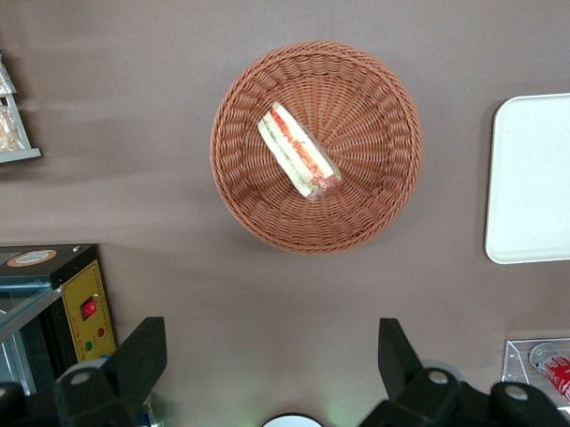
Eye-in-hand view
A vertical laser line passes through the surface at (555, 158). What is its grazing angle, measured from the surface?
roughly 90 deg

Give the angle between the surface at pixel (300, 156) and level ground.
roughly 43 deg

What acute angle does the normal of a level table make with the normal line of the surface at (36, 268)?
roughly 90 deg

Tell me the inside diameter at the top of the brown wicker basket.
roughly 272 mm

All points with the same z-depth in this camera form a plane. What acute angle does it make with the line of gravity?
roughly 73 deg

